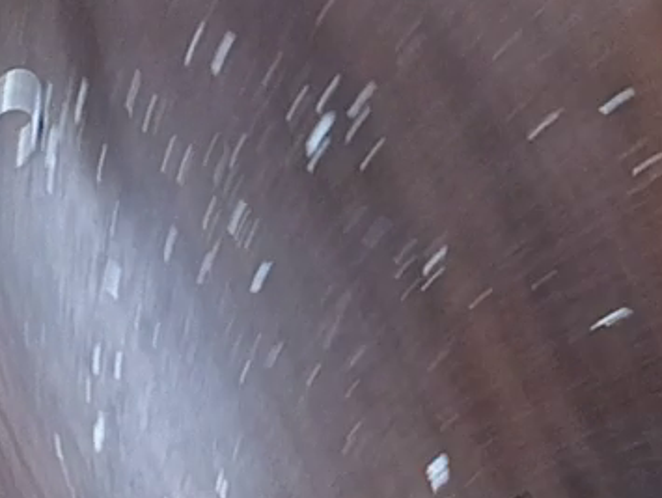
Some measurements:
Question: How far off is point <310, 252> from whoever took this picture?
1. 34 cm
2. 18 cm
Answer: 2.

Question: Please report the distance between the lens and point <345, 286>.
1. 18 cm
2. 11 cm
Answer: 1.

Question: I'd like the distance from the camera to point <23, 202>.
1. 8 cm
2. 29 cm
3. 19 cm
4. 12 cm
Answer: 3.

